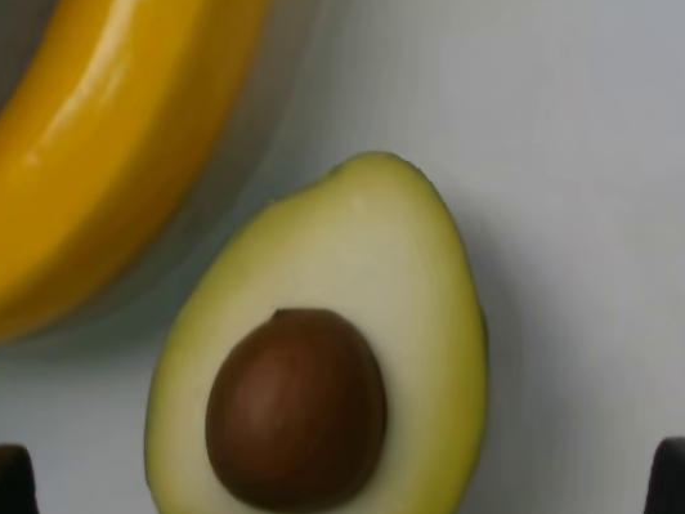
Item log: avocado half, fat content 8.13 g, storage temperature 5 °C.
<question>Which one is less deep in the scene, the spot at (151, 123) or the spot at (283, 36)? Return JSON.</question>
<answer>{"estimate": "spot at (151, 123)"}</answer>
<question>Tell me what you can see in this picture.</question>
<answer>A halved avocado with its brown pit lies on a pale surface beside part of a shiny yellow banana-like object, with the dark tips of my gripper at the lower corners.</answer>
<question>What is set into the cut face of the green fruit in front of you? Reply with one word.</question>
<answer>Pit</answer>
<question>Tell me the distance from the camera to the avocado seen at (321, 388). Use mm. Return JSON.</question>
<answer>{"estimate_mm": 127}</answer>
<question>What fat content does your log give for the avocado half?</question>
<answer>8.13 g</answer>
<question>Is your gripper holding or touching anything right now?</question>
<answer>No, my gripper isn't holding or touching anything.</answer>
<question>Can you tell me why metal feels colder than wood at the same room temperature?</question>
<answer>Metal conducts heat away from the skin faster than wood does.</answer>
